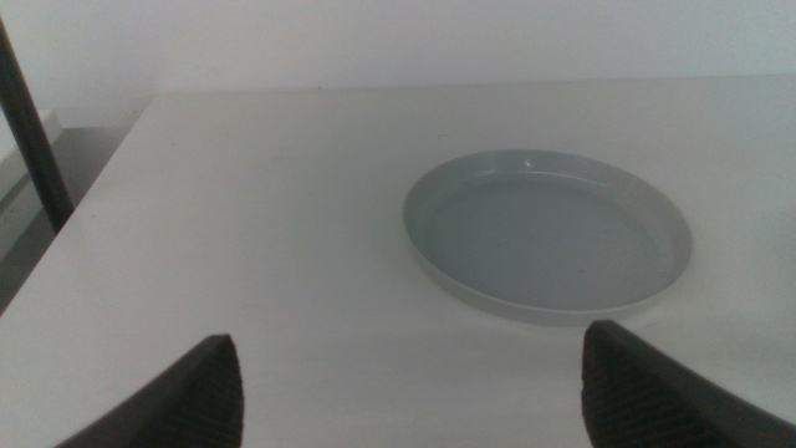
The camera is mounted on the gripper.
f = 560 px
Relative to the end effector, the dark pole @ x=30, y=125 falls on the left.
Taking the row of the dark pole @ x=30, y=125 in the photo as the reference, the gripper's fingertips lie below it.
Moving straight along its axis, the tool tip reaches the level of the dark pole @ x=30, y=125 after 279 mm.
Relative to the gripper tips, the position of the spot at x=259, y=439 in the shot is lower.
